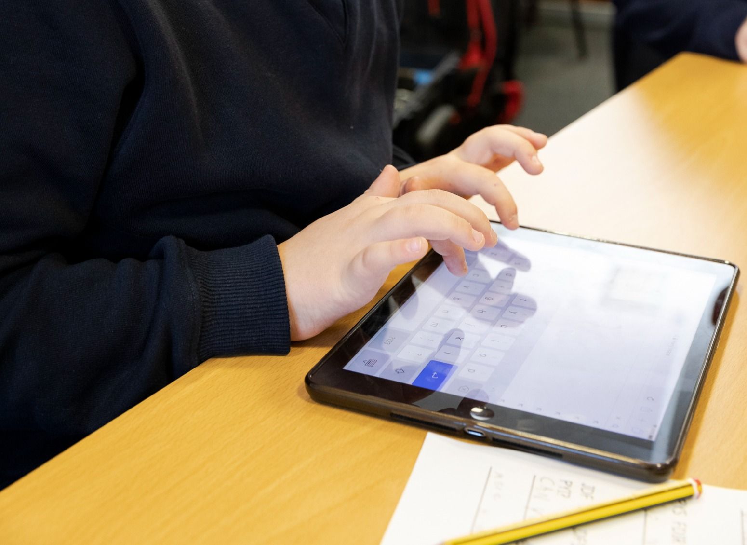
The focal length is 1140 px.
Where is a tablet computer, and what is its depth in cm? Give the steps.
Position in the image: (541, 348)
Opposite edges: (308, 372), (715, 342)
Apparent span = √((715 − 308)² + (372 − 342)²) = 408 px
True span ≈ 18.5 cm
Distance from the camera = focal length × true span ÷ apparent span = 1140 × 18.5 ÷ 408 = 51.7 cm
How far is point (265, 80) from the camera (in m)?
0.66
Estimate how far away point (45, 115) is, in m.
0.55
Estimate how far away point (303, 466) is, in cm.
47.8
